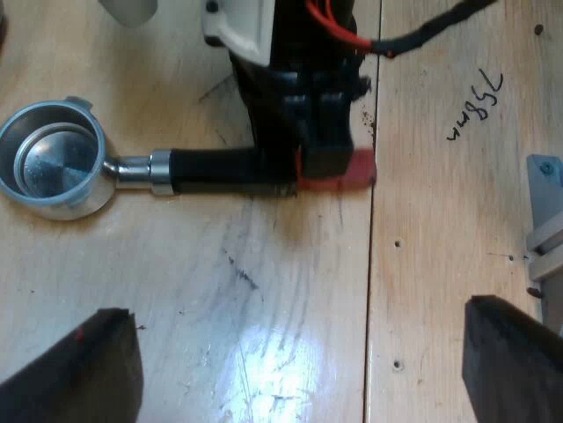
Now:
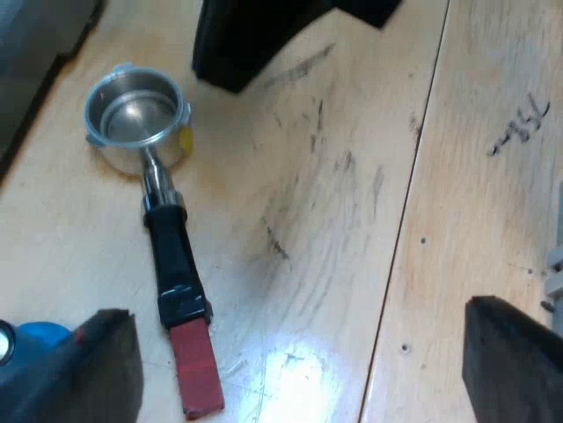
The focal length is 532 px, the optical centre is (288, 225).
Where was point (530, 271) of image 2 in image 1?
[511, 258]
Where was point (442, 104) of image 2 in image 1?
[393, 92]
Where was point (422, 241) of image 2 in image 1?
[396, 244]
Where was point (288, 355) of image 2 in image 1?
[275, 397]
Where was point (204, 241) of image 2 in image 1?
[161, 284]
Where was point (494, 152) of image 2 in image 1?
[455, 136]
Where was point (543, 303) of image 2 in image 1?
[529, 290]
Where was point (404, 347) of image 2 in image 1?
[396, 364]
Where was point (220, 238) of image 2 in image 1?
[178, 278]
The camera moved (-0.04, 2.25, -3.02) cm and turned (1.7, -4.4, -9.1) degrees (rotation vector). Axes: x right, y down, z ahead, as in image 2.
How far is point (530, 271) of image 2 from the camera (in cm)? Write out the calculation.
Match in image 1: (511, 258)
Lens distortion: small
Corrected for the turn = (511, 258) rotated by (-1.7, 4.4, 9.1) degrees = (552, 315)
Shift in y = 315 - 271 = 44 px
Pixels from centre = 315 - 225 = 90 px
Depth = (focal length * move down - pixels from centre * move ahead) / shift = (532 * 2.25 - 90 * (-3.02)) / 44 = (1197 - (-271.8)) / 44 = 1468.8 / 44 = 33.4 cm
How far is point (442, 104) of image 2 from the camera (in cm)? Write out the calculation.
Match in image 1: (393, 92)
Lens distortion: small
Corrected for the turn = (393, 92) rotated by (-1.7, 4.4, 9.1) degrees = (454, 128)
Shift in y = 128 - 104 = 24 px
Pixels from centre = 128 - 225 = -97 px
Depth = (focal length * move down - pixels from centre * move ahead) / shift = (532 * 2.25 - (-97) * (-3.02)) / 24 = (1197 - 292.94) / 24 = 904.06 / 24 = 37.7 cm
